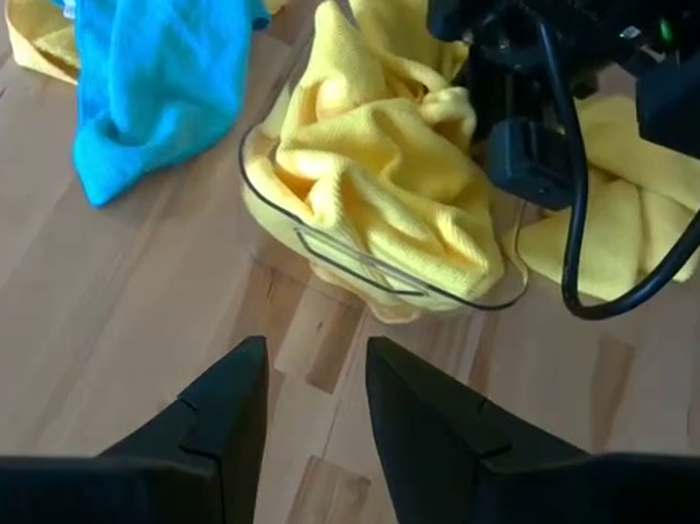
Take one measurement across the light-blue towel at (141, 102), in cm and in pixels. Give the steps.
Real size: about 11.4 cm
Edge pixels: (79, 102), (240, 102)
Size in the image = 240 - 79 = 161 px
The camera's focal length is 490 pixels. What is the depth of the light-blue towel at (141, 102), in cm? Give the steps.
Depth = focal length * real size / size in the image = 490 * 11.4 / 161 = 34.7 cm
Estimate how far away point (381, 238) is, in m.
0.245
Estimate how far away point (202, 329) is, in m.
0.325
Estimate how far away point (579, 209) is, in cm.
26.2
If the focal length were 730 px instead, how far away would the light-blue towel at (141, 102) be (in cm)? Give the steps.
Depth = focal length * real size / size in the image = 730 * 11.4 / 161 = 51.7 cm
